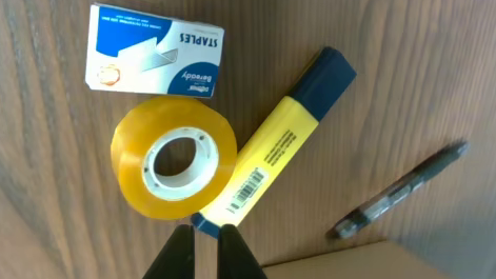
Grasp planning: width of the yellowish tape roll (centimetres)?
Answer: 5.5 cm
In the real world, how long is the yellow highlighter (centimetres)?
Answer: 11.4 cm
camera to the yellowish tape roll distance pls
[centimetres]
Answer: 14.0 cm
